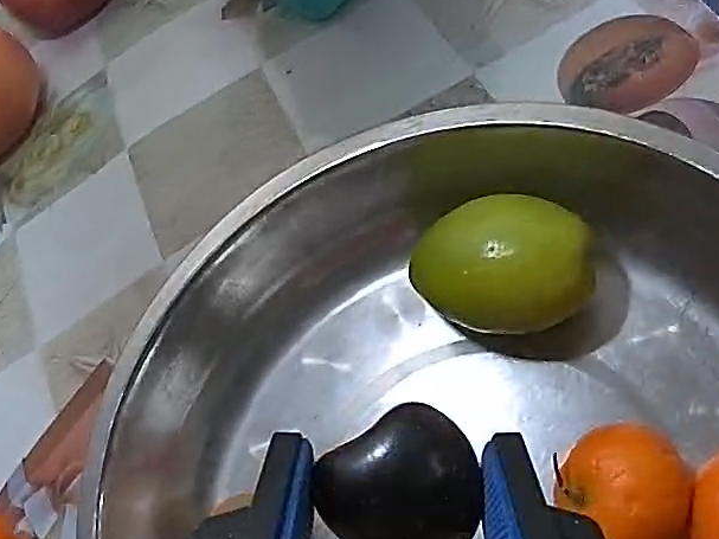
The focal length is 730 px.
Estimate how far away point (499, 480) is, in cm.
10.8
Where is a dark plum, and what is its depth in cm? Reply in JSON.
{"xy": [399, 486], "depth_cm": 11.8}
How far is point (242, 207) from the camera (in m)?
0.22
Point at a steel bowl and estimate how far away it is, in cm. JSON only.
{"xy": [204, 332], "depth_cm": 22.4}
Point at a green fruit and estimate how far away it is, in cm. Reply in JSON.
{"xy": [502, 263], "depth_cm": 19.1}
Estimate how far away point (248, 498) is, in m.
0.22
